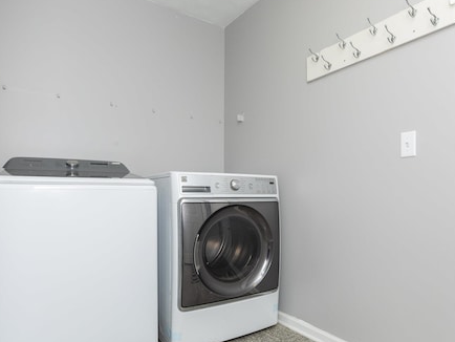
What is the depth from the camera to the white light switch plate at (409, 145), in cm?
157.7
